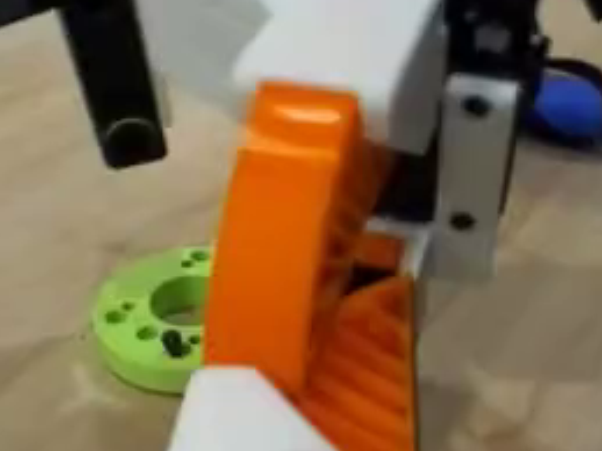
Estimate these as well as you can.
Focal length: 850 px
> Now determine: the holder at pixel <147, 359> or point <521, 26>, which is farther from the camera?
Farther: the holder at pixel <147, 359>
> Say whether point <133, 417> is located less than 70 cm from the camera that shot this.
Yes.
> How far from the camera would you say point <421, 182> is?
It's 23.4 cm away.
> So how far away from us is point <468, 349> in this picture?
Roughly 41.4 cm.
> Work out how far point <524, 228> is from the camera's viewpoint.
Maybe 50.2 cm.
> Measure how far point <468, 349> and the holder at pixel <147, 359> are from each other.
Approximately 15.4 cm.
